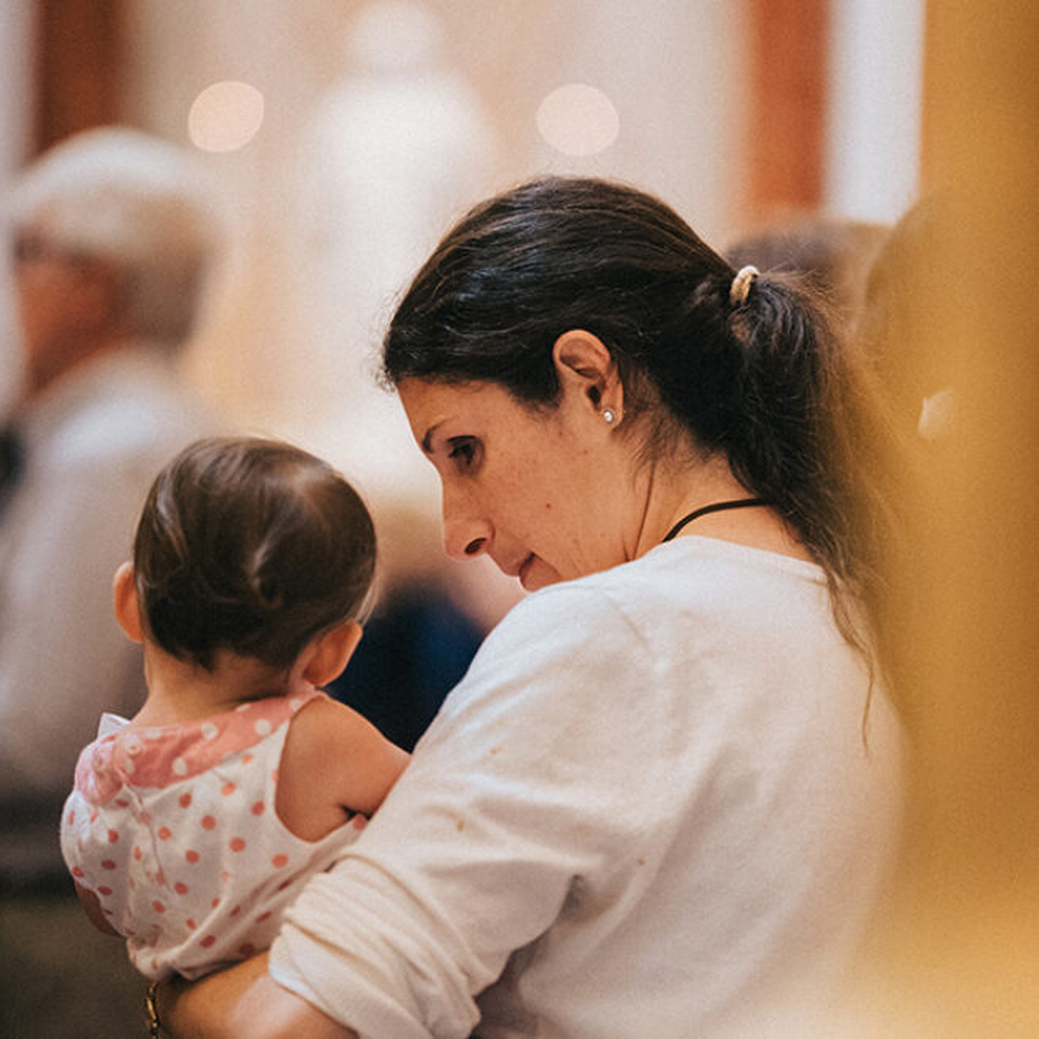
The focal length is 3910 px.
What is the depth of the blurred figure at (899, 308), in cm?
178.6
